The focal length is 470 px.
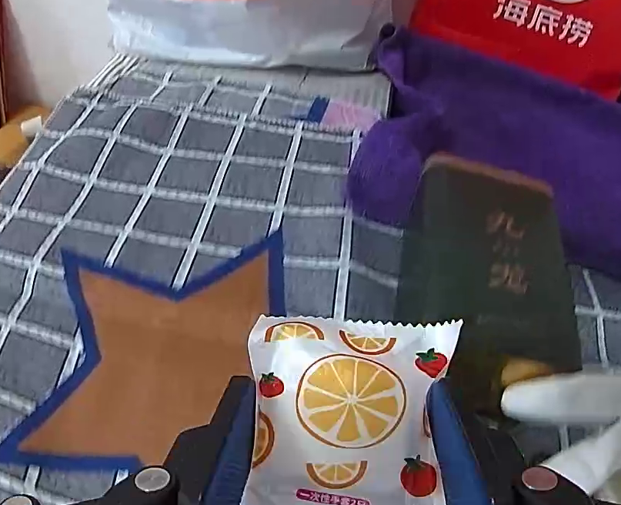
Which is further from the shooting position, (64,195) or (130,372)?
(64,195)

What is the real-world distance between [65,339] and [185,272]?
0.075m

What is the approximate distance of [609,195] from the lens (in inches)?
13.42

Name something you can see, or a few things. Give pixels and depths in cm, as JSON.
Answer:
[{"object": "glossy square orange-print sachet", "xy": [352, 393], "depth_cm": 11.8}]

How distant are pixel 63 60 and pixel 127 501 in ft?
2.253

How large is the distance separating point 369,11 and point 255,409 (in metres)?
0.351

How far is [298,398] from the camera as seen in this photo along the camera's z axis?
4.66 inches

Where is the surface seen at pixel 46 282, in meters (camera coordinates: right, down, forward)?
(-0.147, 0.015, 0.234)

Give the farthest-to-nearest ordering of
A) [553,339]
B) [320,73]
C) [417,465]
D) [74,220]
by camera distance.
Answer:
[320,73] → [74,220] → [553,339] → [417,465]

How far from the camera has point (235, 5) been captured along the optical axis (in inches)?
12.50

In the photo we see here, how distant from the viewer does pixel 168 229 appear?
0.271m

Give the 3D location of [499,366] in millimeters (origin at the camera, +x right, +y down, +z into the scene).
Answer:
(76, 46, 178)

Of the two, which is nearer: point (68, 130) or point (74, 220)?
point (74, 220)

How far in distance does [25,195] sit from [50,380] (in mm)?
135

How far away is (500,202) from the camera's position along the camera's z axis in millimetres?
227

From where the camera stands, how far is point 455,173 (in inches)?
9.35

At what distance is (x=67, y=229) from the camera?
0.848 ft

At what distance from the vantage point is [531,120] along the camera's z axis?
387mm
